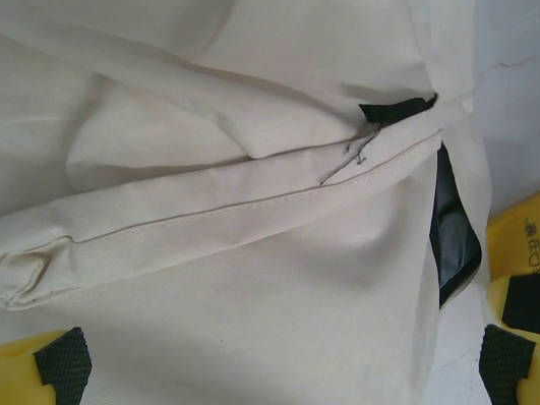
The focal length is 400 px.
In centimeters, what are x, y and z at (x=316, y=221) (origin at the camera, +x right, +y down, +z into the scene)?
(2.5, 1.0, 21.6)

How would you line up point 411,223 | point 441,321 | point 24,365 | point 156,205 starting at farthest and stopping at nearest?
point 441,321
point 411,223
point 156,205
point 24,365

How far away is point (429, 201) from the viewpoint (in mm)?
243

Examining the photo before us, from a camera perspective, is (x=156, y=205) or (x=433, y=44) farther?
(x=433, y=44)

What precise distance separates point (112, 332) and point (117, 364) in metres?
0.016

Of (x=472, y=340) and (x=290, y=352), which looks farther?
(x=472, y=340)

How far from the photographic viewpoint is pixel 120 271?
187 mm

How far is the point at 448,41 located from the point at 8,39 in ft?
0.795

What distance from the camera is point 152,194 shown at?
18.8 centimetres

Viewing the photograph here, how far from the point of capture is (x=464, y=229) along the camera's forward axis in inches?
11.00

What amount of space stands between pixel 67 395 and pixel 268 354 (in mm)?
141

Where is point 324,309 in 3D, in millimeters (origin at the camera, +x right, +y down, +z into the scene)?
(31, 60, 222)

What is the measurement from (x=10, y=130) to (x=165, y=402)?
14.2 centimetres

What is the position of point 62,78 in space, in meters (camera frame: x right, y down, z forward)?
(-0.087, -0.052, 0.168)

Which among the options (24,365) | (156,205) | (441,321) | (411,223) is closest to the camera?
(24,365)

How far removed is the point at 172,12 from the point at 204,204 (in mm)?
89

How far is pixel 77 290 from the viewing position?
183 mm

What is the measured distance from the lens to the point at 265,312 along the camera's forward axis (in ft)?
0.707

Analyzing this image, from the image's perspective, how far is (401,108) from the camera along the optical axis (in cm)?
20.3

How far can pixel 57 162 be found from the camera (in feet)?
0.559

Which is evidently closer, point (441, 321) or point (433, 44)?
point (433, 44)

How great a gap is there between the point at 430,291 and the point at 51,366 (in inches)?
9.04

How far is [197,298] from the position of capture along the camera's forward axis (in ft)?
0.680
